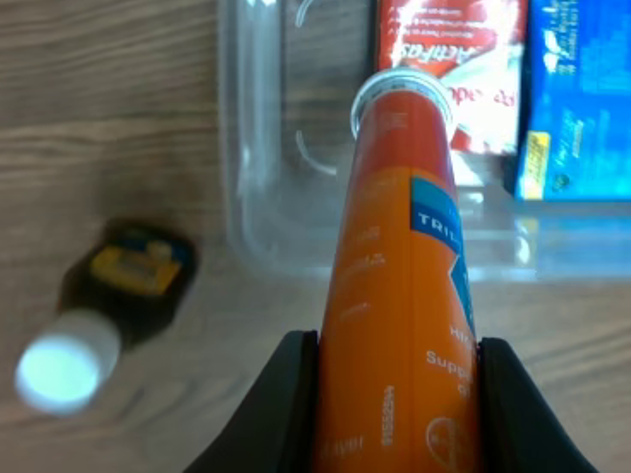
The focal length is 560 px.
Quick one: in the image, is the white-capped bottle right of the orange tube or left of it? left
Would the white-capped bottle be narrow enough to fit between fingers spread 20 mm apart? no
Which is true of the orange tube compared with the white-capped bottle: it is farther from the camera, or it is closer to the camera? closer
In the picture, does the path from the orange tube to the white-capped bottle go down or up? down
